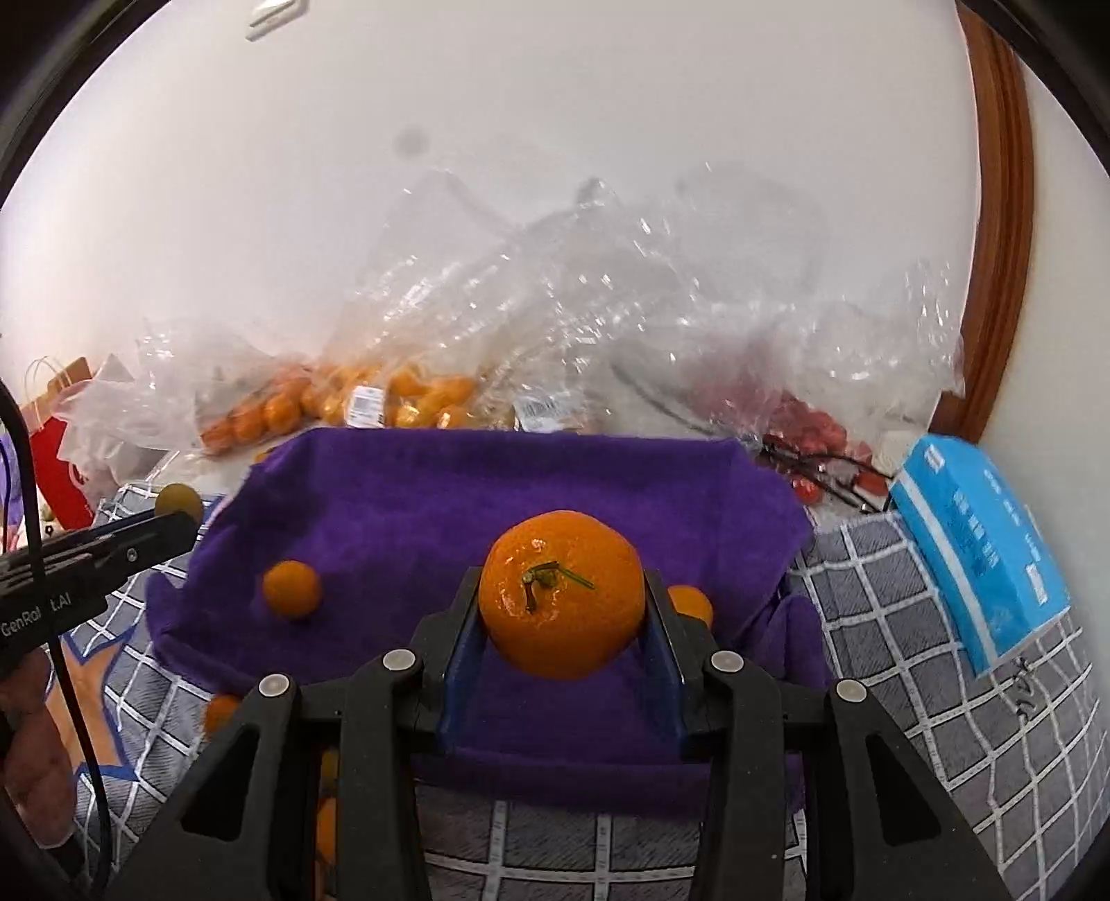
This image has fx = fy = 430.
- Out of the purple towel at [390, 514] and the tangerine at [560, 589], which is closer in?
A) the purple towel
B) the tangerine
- B
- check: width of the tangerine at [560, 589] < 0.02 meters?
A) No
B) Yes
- A
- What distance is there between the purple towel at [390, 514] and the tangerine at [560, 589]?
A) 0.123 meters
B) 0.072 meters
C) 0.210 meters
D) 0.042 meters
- C
